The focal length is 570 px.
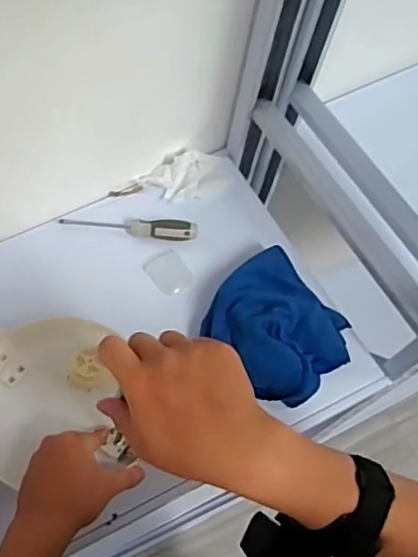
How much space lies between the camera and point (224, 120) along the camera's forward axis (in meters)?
0.83

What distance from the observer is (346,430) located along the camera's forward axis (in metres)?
1.70

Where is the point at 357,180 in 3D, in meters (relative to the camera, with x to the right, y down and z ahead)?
(0.187, -0.124, 0.774)

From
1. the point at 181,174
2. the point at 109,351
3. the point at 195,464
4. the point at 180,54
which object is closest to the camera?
the point at 195,464

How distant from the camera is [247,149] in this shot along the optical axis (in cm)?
86.5

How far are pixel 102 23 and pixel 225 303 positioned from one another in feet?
1.22

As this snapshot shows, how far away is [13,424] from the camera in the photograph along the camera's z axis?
1.984 feet

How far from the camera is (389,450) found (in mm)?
1727

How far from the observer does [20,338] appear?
65.0 centimetres

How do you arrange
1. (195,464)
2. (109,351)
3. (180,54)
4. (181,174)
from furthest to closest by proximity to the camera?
(181,174) > (180,54) > (109,351) > (195,464)

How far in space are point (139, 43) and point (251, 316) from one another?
0.37 metres

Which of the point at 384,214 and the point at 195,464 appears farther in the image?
the point at 384,214

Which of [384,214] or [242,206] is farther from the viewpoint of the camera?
[242,206]

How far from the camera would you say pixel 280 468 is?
37.1 cm

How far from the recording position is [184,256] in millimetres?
776

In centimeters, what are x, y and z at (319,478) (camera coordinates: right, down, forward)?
(7.0, 13.1, 37.3)

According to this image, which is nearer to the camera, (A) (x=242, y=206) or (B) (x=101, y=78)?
(B) (x=101, y=78)

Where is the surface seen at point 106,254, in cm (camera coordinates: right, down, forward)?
(-14.1, -3.1, 76.3)

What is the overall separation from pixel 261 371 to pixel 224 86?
1.265 feet

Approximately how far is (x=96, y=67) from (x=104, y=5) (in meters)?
0.08

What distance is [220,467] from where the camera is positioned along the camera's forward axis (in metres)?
0.37

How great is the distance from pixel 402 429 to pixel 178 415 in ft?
4.97

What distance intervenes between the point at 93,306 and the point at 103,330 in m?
0.08
